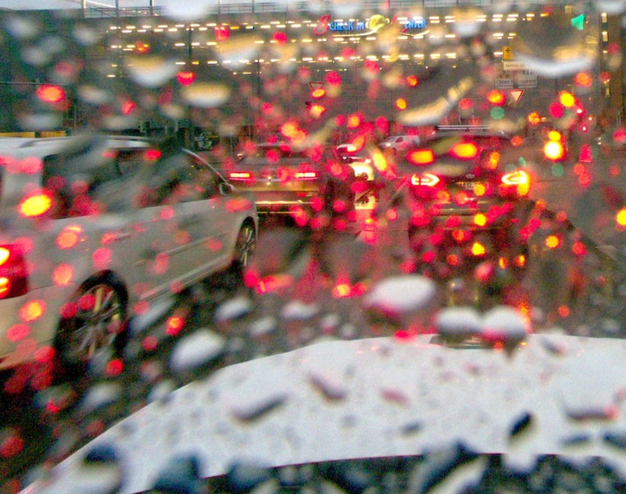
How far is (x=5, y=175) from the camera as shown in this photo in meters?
3.85

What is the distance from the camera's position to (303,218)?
10.2 meters

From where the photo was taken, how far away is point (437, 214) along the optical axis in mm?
7133

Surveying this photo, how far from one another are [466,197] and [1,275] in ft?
16.3

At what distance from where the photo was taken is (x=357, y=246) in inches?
311

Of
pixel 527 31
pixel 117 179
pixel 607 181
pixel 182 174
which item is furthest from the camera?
pixel 527 31

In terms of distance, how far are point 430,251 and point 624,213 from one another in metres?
4.51

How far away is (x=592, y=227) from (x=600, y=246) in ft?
3.63

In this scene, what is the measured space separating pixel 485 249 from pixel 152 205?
4126 mm

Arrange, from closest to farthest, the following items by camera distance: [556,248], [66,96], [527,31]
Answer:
[556,248], [527,31], [66,96]

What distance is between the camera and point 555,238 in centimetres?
664

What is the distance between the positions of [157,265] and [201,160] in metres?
1.33

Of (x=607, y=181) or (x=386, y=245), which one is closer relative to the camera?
(x=386, y=245)

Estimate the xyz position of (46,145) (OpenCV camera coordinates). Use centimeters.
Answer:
(-171, -72, 413)

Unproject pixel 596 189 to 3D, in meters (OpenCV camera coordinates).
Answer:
(7.37, -1.28, 12.47)

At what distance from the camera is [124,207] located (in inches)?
175

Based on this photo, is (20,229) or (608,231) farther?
(608,231)

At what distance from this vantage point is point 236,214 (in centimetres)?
648

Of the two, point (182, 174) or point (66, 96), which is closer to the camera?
point (182, 174)

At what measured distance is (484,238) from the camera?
6.92m

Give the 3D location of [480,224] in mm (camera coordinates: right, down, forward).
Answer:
(2268, -242, 6932)

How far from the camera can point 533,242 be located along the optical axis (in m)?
6.78

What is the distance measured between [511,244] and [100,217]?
15.7ft
